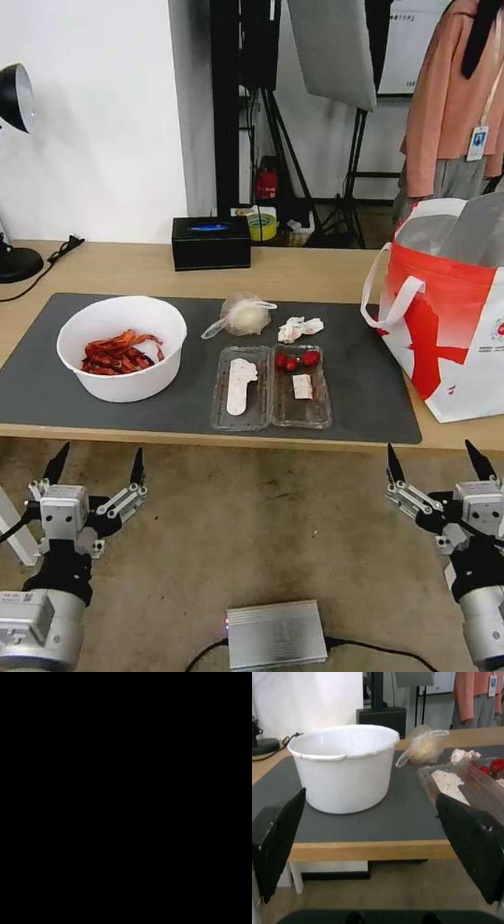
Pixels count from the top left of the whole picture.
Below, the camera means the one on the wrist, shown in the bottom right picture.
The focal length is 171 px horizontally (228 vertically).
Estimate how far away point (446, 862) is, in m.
1.303
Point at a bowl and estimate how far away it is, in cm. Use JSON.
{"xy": [345, 768], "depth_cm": 28.1}
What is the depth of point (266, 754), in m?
0.722
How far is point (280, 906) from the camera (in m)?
1.133
